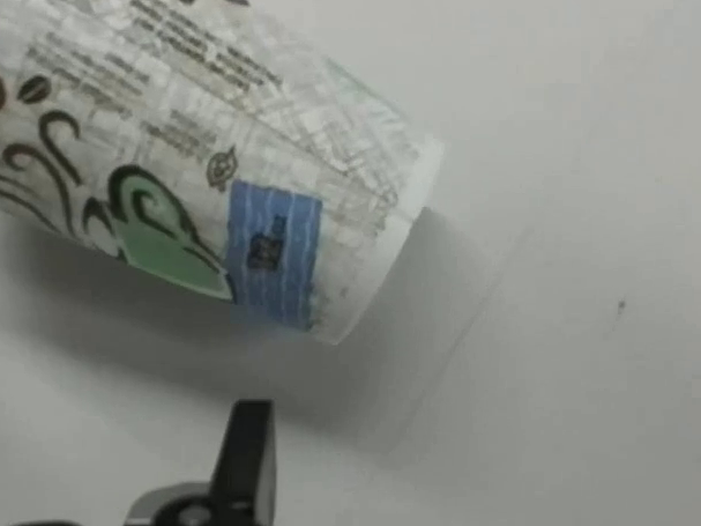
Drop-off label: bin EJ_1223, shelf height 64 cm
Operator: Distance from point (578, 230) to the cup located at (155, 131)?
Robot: about 13.2 centimetres
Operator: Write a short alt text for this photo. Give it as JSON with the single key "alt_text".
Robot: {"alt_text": "A printed paper cup lying on its side on a plain white surface, with a dark gripper part at the bottom edge"}
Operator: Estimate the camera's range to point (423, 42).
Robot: about 25.4 centimetres
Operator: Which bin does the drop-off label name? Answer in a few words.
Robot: Bin EJ_1223
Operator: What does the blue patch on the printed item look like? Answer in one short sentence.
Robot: It is a blue rectangle with lighter wavy lines and a small dark mark on it.
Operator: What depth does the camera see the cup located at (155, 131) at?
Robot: about 17.8 centimetres
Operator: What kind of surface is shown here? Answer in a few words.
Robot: A plain, pale white surface
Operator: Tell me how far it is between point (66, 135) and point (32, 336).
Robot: about 10.8 centimetres
